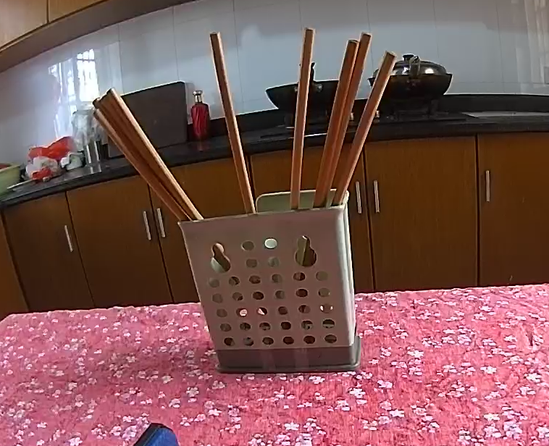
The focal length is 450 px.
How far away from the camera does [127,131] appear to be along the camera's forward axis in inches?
12.25

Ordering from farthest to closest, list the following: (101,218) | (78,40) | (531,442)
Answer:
(78,40) → (101,218) → (531,442)

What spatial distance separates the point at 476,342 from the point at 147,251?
1408 millimetres

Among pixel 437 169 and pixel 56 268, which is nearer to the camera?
pixel 437 169

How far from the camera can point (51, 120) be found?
2.161 m

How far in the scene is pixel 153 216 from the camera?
5.142 ft

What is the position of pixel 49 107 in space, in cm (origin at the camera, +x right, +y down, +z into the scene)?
(-122.8, -65.3, 214.8)

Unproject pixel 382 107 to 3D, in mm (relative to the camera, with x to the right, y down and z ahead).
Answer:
(383, -438, 1600)

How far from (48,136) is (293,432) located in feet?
7.728

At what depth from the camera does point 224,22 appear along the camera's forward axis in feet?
6.274

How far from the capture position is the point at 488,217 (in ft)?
4.556

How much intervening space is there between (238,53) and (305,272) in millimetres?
1800

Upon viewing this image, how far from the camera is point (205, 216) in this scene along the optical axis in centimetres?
154.4

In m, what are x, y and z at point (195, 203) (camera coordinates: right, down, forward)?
(-0.275, -0.073, 1.535)

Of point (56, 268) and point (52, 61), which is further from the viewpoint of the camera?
point (52, 61)

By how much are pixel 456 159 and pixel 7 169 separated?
6.813 feet

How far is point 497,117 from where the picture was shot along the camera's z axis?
4.868 ft

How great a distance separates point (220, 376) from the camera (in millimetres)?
378

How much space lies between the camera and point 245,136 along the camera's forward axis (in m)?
1.706

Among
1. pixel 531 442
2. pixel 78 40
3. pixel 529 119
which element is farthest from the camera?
pixel 78 40

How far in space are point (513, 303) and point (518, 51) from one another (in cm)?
177.6

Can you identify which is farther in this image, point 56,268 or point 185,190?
point 56,268

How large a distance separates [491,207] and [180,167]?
41.68 inches
